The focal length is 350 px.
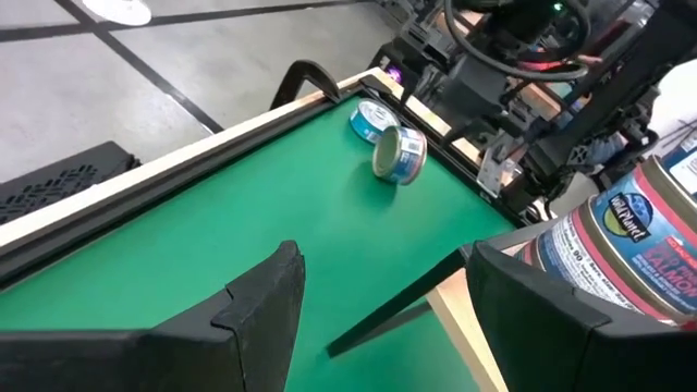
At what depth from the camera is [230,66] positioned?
1988mm

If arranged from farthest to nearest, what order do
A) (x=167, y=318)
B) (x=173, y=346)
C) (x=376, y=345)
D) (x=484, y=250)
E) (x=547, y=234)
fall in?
(x=376, y=345), (x=167, y=318), (x=547, y=234), (x=484, y=250), (x=173, y=346)

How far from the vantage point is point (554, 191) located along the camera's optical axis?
2.029 ft

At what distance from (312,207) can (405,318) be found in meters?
0.169

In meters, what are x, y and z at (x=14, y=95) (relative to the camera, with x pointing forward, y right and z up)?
(1.217, -1.176, 0.363)

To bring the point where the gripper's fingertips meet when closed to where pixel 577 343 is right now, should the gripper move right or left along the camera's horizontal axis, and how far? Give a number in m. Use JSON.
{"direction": "right", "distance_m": 0.029}

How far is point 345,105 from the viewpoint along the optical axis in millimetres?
635

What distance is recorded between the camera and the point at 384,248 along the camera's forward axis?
0.453 metres

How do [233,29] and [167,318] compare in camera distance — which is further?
[233,29]

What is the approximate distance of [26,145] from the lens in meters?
1.130

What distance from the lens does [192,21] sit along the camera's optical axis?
208.6cm

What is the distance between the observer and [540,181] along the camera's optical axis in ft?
2.029

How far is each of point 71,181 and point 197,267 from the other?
1.376 ft

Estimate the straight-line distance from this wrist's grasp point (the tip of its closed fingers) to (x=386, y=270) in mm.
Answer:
326

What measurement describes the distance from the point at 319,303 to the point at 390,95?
505 mm

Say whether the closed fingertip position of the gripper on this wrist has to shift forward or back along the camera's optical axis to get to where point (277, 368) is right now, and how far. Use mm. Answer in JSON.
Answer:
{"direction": "back", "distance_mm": 30}

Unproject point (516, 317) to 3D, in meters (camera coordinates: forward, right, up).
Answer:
(0.078, 0.036, -0.026)

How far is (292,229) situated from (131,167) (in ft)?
1.393

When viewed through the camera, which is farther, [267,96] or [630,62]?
[267,96]

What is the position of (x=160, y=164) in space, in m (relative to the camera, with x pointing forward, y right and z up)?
(0.345, -0.188, 0.034)

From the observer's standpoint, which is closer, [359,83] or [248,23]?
[359,83]

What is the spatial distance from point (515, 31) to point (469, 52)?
48mm

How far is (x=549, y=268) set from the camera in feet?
0.739

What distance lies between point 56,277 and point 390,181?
1.304 feet

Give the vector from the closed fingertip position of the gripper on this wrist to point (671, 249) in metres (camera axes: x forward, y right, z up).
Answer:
(0.066, 0.151, -0.006)

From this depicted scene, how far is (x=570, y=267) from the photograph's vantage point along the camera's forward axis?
214 mm

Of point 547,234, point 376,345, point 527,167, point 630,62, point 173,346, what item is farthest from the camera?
point 527,167
